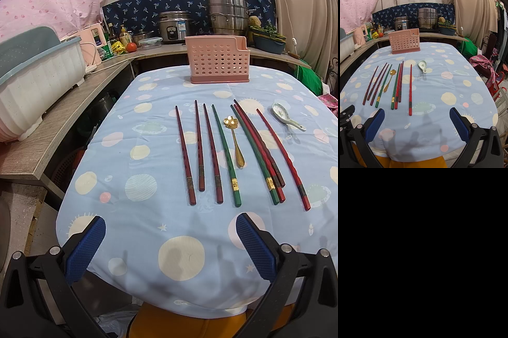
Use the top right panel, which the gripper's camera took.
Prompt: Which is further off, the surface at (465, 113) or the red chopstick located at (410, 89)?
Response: The red chopstick located at (410, 89)

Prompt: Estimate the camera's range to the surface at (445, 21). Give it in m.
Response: Approximately 0.72 m

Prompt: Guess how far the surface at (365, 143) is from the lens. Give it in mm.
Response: Approximately 37 mm

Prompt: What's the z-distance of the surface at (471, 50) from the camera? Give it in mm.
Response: Approximately 922 mm

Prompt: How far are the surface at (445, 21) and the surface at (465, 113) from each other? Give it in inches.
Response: Approximately 39 in

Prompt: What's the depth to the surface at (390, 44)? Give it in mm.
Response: Approximately 881 mm

